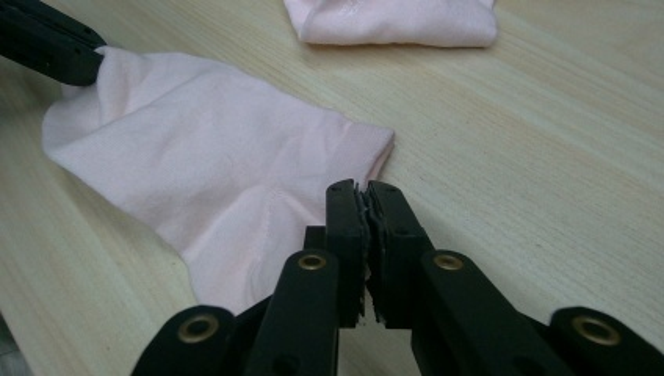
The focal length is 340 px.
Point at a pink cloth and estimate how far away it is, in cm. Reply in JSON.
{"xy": [434, 22], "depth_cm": 13.8}
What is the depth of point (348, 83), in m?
0.149
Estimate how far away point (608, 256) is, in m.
0.108
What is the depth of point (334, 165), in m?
0.115
